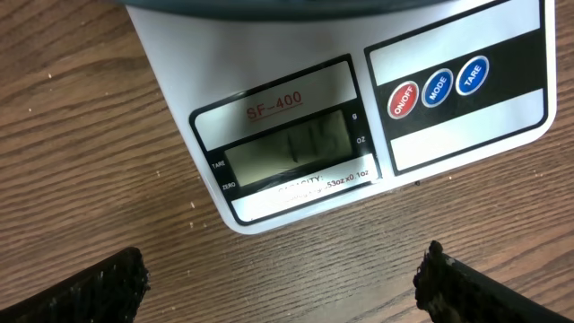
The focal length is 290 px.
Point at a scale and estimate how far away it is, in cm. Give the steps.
Pixel: (332, 109)
Edge pixels: (175, 120), (555, 113)
Size in the image = √((555 - 175)² + (120 - 113)²) = 380 px
Physical size ≈ 15.8 cm
Distance = focal length × physical size / size in the image = 290 × 15.8 / 380 = 12.1 cm
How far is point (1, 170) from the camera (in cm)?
14.2
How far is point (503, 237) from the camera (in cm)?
15.2
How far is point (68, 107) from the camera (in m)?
0.136
